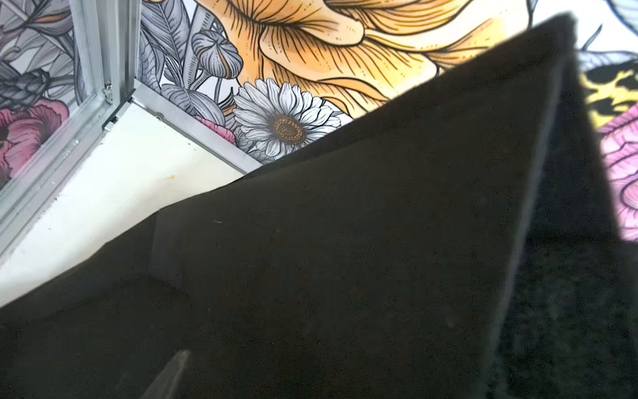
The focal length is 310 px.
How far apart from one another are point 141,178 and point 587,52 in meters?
0.361

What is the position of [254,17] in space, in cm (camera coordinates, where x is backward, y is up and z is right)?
(-24.4, 13.9, -5.4)

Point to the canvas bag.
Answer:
(331, 286)

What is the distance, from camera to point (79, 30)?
245 mm

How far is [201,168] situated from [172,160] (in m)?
0.031

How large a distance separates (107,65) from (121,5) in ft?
0.221

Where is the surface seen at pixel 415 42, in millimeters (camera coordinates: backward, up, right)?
(-228, 106, 68)

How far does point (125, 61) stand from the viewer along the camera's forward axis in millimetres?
293

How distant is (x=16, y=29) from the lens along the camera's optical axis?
186 millimetres

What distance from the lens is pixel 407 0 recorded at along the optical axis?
0.677 feet

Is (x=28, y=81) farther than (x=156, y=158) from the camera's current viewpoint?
No

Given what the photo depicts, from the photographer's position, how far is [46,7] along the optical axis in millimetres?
200

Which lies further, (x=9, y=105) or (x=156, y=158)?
(x=156, y=158)

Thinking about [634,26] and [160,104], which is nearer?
[634,26]

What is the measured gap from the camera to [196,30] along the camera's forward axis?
0.884ft

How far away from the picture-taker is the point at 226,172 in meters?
0.346

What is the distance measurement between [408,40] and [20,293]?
0.351m

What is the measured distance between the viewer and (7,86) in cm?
20.4
